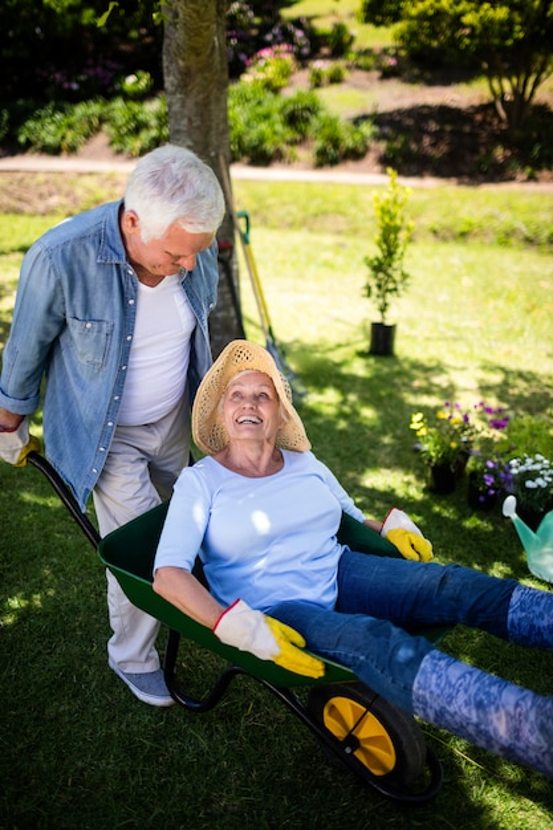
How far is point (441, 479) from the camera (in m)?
4.203
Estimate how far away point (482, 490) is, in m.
4.051
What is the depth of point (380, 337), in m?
6.123
